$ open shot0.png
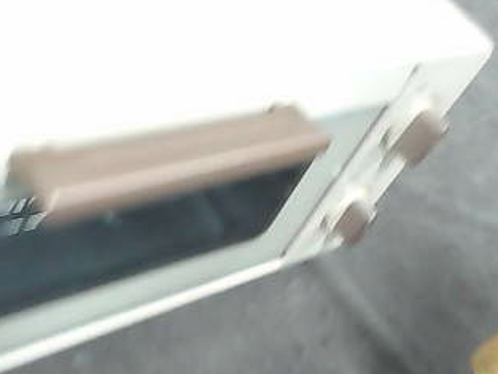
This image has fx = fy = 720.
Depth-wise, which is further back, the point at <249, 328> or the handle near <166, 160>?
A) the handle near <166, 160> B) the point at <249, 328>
B
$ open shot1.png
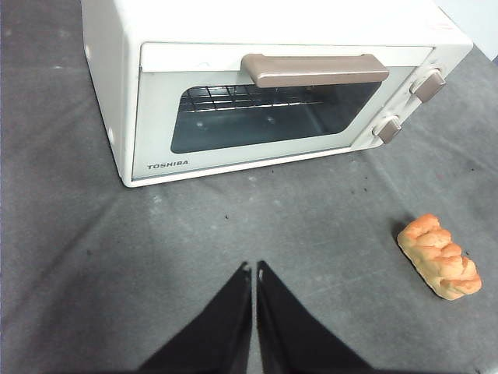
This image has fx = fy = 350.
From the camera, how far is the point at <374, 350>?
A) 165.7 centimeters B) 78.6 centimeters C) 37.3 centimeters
C
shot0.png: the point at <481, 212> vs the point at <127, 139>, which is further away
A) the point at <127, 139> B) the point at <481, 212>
B
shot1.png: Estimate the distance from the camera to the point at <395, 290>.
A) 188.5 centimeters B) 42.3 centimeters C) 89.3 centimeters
B
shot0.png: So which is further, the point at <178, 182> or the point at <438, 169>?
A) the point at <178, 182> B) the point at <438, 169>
B
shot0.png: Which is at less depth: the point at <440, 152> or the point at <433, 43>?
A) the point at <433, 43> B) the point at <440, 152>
A
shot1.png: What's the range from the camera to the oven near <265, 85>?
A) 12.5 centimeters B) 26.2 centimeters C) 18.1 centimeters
B
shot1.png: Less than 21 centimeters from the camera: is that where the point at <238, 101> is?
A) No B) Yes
A
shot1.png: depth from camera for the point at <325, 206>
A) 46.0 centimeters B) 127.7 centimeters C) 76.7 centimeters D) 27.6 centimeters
A
